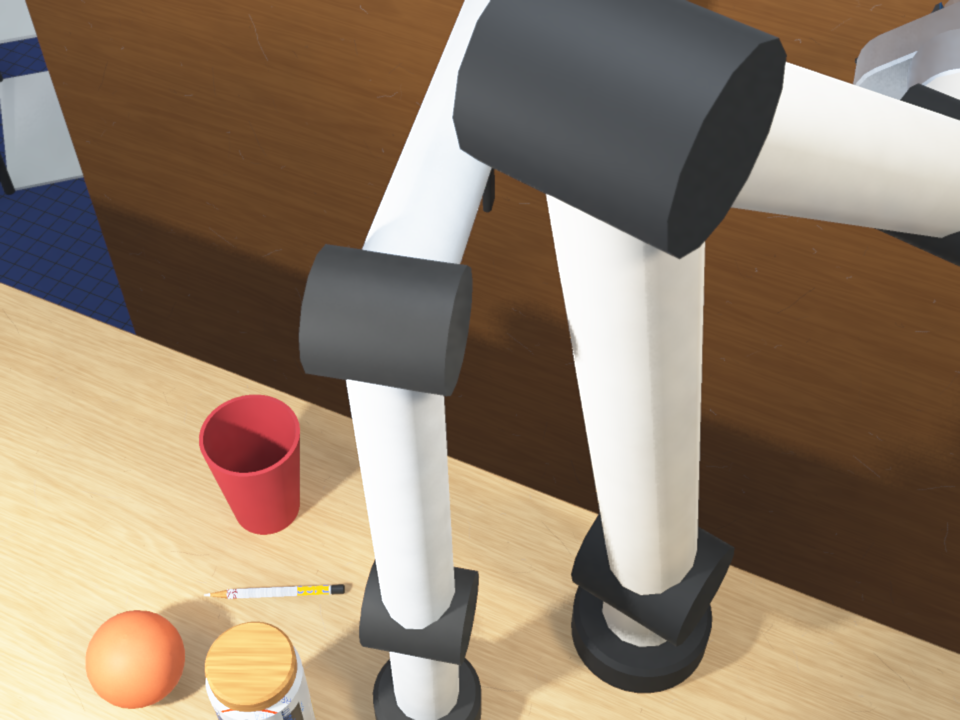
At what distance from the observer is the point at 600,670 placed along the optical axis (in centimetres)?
88.2

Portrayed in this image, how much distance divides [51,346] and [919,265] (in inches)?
29.45

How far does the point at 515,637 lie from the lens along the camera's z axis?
917 millimetres

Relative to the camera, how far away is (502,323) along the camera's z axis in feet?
4.51

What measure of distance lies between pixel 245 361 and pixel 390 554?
105.0 centimetres

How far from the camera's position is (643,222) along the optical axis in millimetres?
391

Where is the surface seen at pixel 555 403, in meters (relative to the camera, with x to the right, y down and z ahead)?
(0.086, 0.050, 1.439)

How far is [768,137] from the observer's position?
43.6cm

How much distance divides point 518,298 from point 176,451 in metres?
0.45

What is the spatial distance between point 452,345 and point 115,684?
1.485ft

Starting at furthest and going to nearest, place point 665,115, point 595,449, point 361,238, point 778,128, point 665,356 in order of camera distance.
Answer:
1. point 361,238
2. point 595,449
3. point 665,356
4. point 778,128
5. point 665,115

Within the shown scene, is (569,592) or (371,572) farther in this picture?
(569,592)

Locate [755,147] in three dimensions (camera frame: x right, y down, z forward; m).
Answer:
(0.093, -0.072, 0.425)

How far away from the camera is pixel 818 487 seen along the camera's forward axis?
134.2cm

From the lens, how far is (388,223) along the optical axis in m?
0.55

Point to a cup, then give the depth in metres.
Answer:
(254, 448), 0.971 metres

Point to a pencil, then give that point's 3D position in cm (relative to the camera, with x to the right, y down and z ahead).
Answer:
[280, 591], at (-14.8, 17.2, 93.2)

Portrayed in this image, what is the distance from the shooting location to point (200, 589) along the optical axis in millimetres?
942

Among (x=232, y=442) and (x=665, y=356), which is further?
(x=232, y=442)
